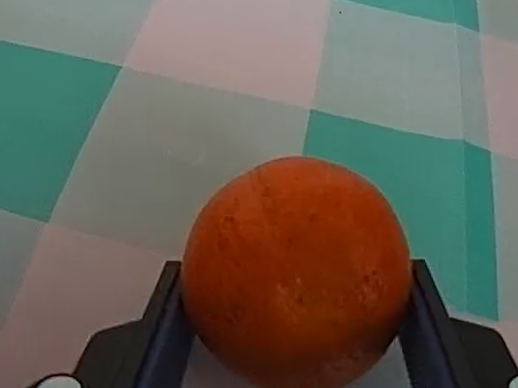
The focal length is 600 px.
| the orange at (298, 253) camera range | 3.8 inches |
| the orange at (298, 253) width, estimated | 1.6 inches |
